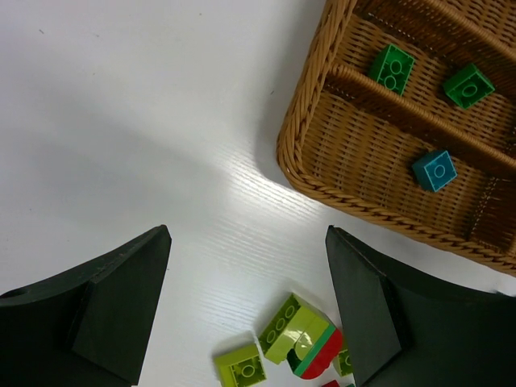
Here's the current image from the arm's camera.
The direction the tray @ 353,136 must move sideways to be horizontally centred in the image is left.
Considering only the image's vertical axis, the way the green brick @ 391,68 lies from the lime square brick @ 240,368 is up.
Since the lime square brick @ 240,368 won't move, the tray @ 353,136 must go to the left in the image to meet it.
